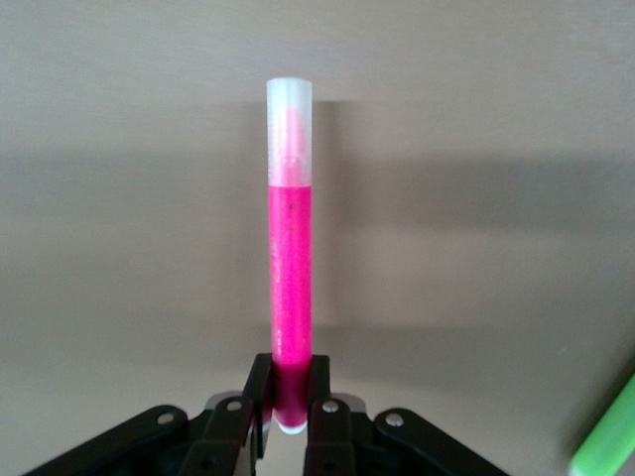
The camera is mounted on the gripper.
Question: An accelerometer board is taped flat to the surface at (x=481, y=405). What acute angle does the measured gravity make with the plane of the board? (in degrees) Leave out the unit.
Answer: 90

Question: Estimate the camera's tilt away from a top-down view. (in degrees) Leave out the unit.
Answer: 19

